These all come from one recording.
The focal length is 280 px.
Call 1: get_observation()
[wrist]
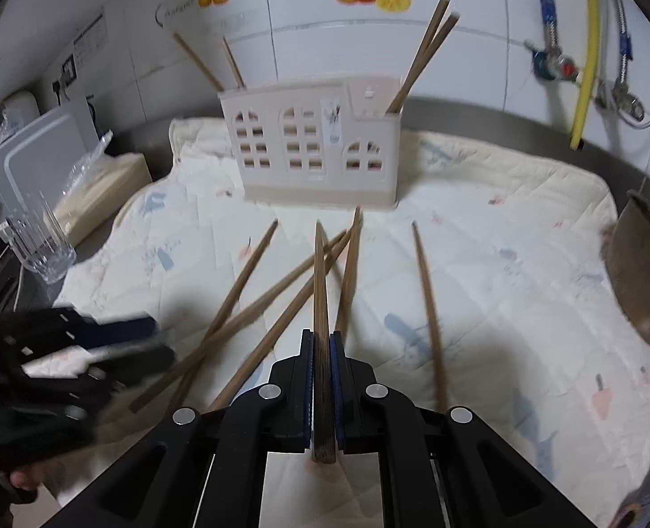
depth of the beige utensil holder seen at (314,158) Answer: 274 millimeters
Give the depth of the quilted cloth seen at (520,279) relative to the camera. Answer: 208 millimeters
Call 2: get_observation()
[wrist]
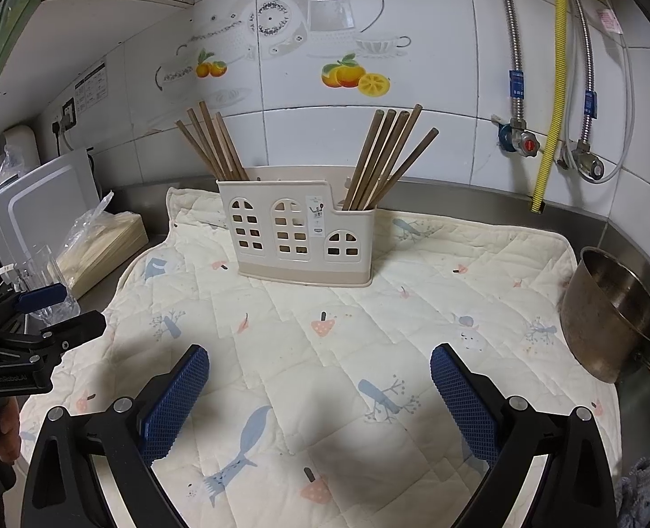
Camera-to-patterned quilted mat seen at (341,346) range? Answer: 278 millimeters
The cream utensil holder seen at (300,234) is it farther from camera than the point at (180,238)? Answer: no
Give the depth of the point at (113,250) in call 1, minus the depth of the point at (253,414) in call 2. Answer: 78 millimeters
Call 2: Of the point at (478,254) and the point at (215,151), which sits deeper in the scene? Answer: the point at (478,254)
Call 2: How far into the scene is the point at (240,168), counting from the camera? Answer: 349 millimeters
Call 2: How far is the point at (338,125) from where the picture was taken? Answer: 381 millimeters
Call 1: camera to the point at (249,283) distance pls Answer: 233 millimeters
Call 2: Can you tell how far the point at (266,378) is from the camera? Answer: 247 millimeters
